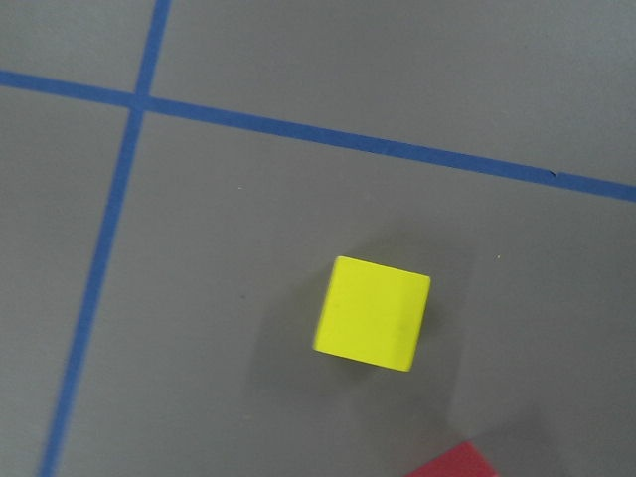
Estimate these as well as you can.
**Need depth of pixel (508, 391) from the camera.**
~0.28 meters

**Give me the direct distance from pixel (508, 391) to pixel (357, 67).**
~0.22 meters

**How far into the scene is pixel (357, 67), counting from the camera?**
~0.29 meters

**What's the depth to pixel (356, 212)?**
~0.29 meters

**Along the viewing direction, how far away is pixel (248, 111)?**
~0.29 meters

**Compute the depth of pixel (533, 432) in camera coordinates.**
~0.28 meters

